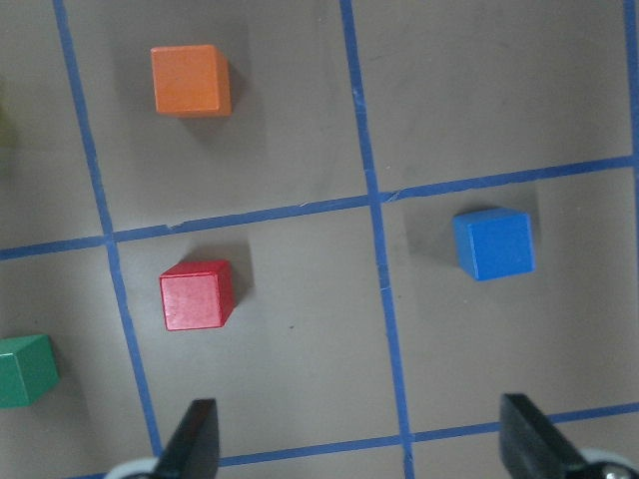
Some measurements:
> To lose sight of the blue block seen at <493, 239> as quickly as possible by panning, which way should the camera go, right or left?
left
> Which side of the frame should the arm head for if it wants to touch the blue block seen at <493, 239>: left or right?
right
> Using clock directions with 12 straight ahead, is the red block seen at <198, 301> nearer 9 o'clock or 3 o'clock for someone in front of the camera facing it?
3 o'clock
